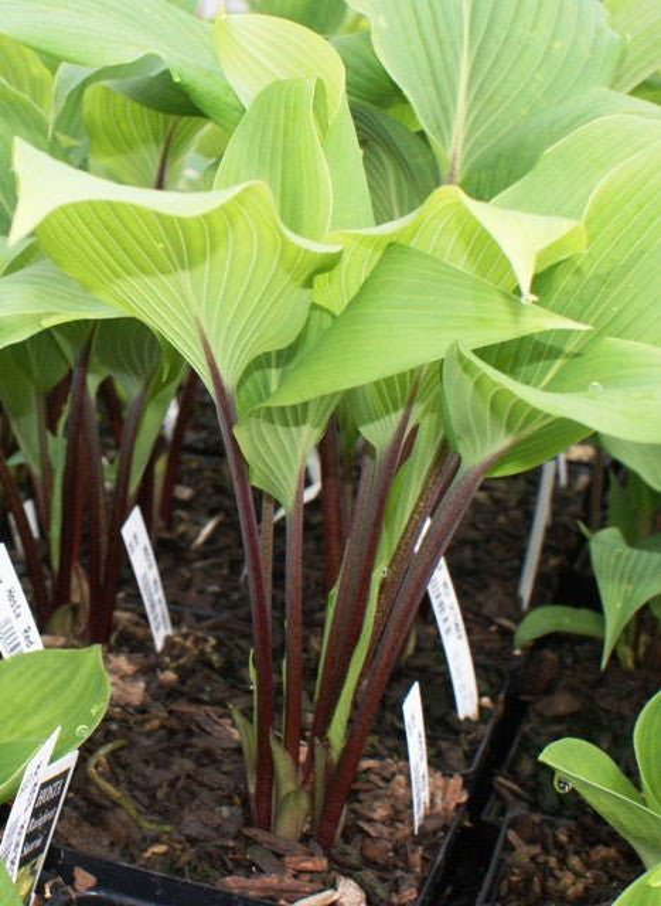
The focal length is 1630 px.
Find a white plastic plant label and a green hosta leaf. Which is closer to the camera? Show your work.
White plastic plant label: at (453, 637), depth ≈ 75.0 cm
Green hosta leaf: at (176, 258), depth ≈ 51.7 cm
Depths: 51.7 < 75.0
Answer: green hosta leaf
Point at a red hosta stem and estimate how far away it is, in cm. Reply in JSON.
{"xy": [254, 589], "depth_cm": 62.4}
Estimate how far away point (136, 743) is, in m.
0.727
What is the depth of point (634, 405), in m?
0.499
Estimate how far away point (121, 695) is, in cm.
76.3
